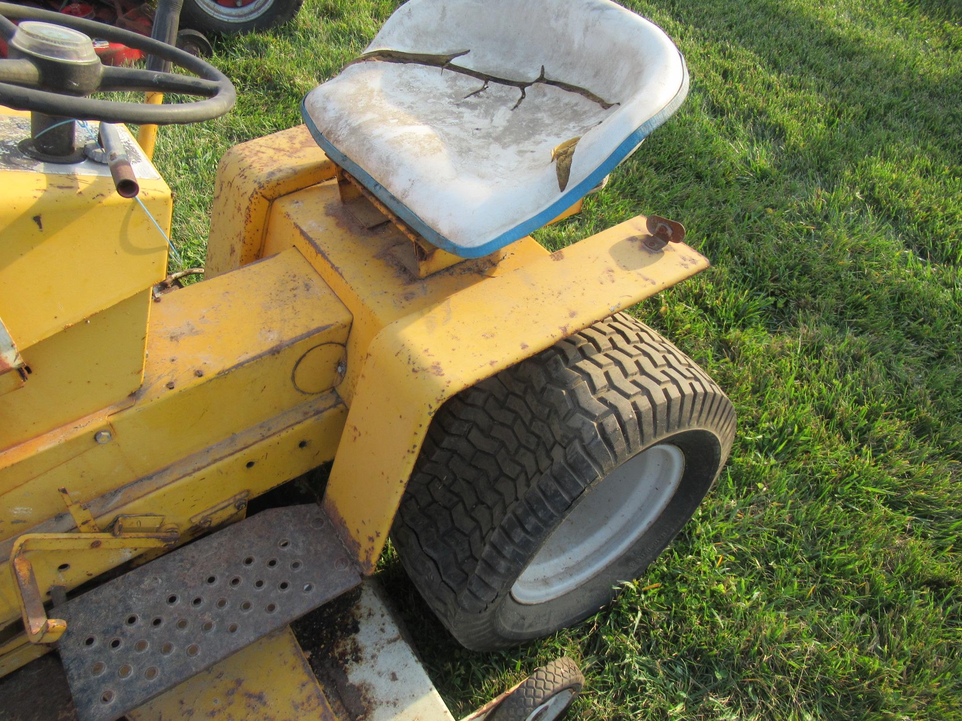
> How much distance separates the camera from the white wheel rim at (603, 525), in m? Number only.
1.39
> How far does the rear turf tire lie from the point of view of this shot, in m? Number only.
1.09
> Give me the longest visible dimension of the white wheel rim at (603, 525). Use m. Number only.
0.33
